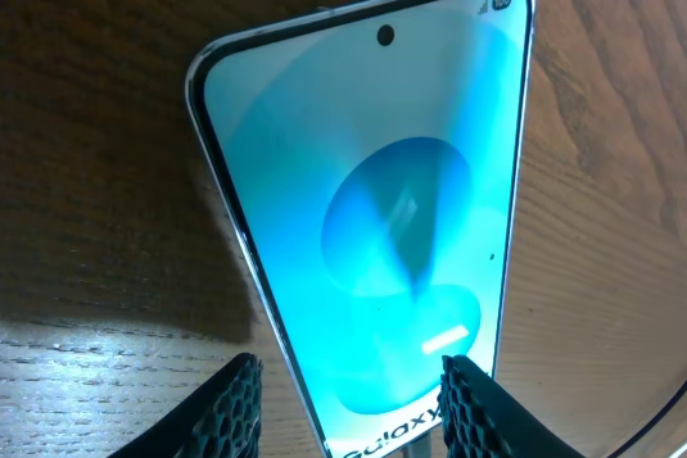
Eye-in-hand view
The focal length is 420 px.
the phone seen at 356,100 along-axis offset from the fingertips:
0.3 inches
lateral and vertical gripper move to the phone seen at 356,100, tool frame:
right 0.1 inches, then up 2.4 inches
